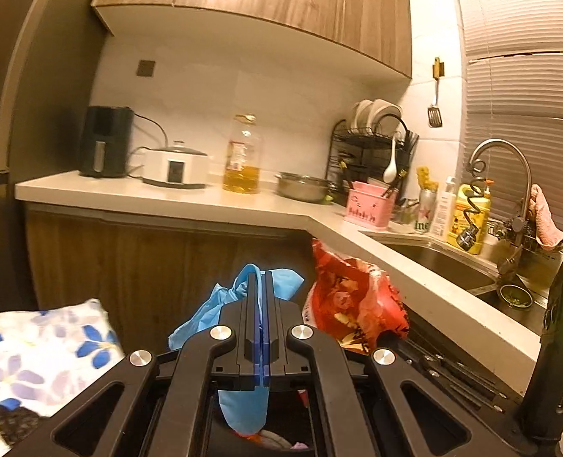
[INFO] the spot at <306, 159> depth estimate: 1.37 m.
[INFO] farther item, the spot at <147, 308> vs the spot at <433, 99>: The spot at <433, 99>.
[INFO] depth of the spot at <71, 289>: 0.65 m.
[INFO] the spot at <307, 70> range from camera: 1.23 m.
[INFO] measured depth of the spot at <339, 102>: 1.33 m.
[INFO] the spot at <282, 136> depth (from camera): 1.30 m.
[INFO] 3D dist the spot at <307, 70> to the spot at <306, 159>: 0.50 m.
